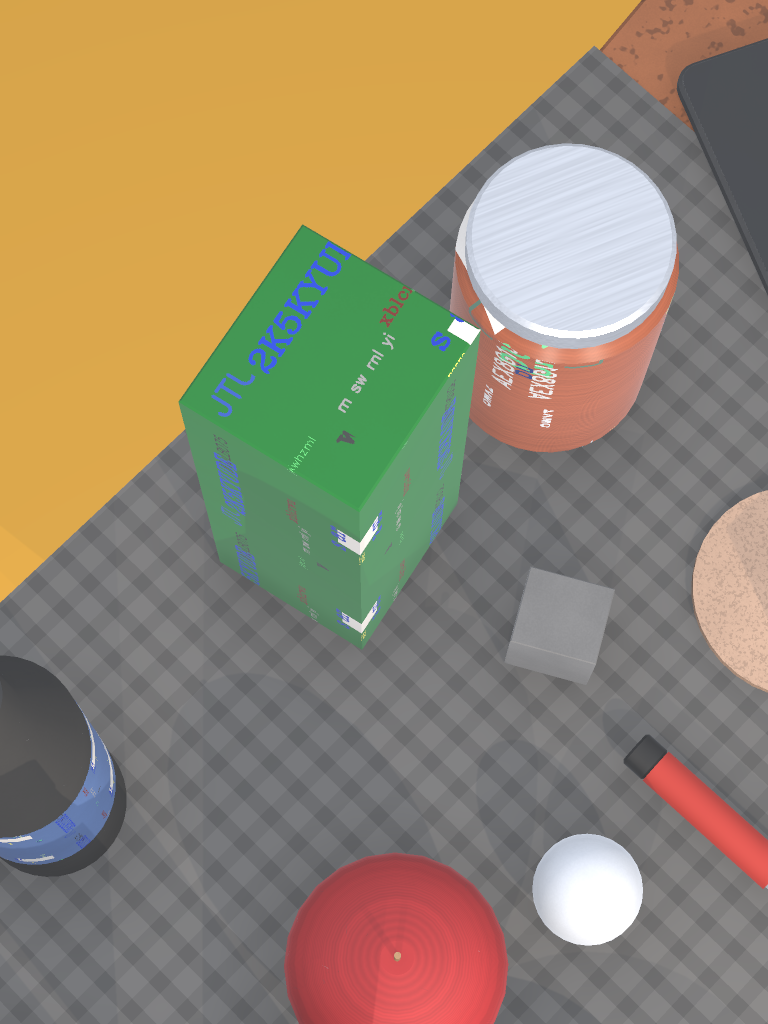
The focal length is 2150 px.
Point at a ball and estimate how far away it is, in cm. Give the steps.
Position in the image: (587, 889)
Edge pixels: (548, 850), (626, 928)
Size in pixels = sqrt((626 - 548)^2 + (928 - 850)^2) = 110 px
Physical size ≈ 4.2 cm
Depth = focal length * physical size / size in pixels = 2150 * 4.2 / 110 = 82.1 cm
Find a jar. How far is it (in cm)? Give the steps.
Position in the image: (563, 293)
Edge pixels: (454, 260), (659, 334)
Size in pixels = sqrt((659 - 454)^2 + (334 - 260)^2) = 218 px
Physical size ≈ 8.3 cm
Depth = focal length * physical size / size in pixels = 2150 * 8.3 / 218 = 81.9 cm
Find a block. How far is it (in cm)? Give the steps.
Position in the image: (559, 625)
Edge pixels: (517, 614), (602, 637)
Size in pixels = sqrt((602 - 517)^2 + (637 - 614)^2) = 88 px
Physical size ≈ 3.5 cm
Depth = focal length * physical size / size in pixels = 2150 * 3.5 / 88 = 85.5 cm
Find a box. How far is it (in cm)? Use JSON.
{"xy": [332, 433], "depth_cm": 69.9}
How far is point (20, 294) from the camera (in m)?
1.75
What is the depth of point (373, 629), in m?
0.88
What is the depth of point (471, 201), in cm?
94.4
